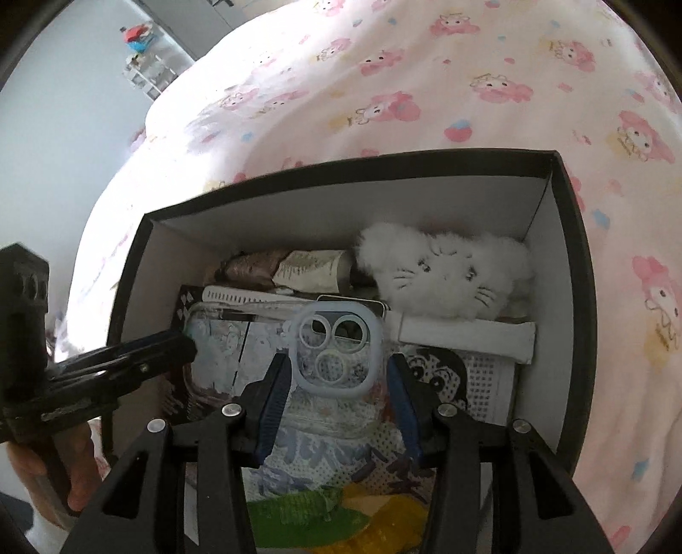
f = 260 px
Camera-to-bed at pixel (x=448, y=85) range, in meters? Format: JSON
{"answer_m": 0.219}

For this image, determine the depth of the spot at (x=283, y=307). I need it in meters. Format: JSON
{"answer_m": 0.167}

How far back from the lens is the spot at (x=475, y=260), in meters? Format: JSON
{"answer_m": 0.115}

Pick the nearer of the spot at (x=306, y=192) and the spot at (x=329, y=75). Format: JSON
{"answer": "spot at (x=306, y=192)"}

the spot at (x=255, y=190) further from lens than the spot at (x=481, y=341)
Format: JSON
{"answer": true}

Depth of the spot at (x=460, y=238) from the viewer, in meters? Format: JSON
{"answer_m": 0.124}

